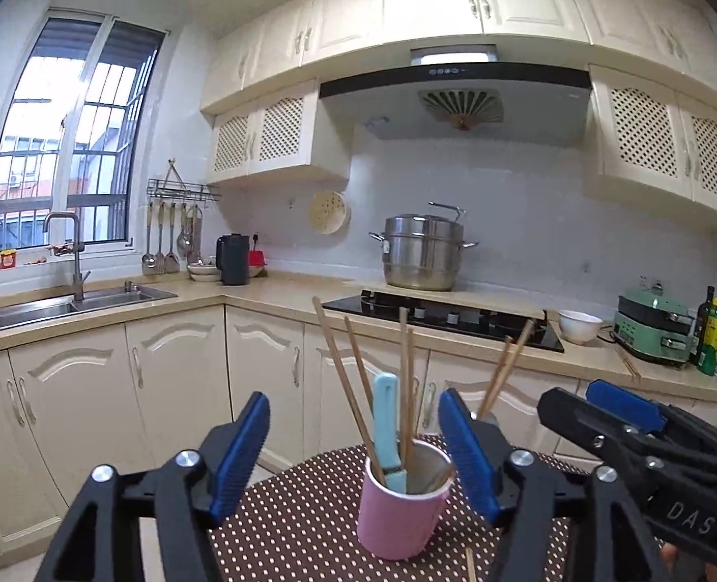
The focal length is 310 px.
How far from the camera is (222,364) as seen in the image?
1.178 meters

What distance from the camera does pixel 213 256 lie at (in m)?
1.662

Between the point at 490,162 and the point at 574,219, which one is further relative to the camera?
the point at 490,162

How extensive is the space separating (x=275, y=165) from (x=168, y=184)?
614mm

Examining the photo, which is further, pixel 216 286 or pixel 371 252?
pixel 371 252

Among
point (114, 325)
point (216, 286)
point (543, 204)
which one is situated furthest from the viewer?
point (216, 286)

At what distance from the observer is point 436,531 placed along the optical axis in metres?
0.266

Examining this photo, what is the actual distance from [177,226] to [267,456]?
1.248 m

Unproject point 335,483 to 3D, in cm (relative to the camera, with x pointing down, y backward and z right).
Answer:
(24.5, -34.6, -2.9)

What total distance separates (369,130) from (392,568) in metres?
1.482

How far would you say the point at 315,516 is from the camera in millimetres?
283

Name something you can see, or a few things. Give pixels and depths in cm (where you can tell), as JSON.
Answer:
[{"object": "brown dotted table", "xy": [289, 561], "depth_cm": 21.5}, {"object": "sink", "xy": [70, 306]}, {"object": "teal-handled knife", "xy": [386, 413], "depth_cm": 26.5}, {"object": "steel pot", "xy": [422, 253], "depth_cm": 99.7}, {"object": "white bowl", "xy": [579, 327], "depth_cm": 73.7}, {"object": "black hob", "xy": [442, 316], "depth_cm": 91.8}]

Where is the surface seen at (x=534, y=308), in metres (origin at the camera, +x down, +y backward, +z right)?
(0.045, -0.841, 0.531)

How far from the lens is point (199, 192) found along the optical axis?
154.8 centimetres

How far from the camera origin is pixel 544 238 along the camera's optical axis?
1097 millimetres

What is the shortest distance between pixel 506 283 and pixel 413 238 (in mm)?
493

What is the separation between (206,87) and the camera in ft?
4.527

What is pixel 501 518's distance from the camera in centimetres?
5.6
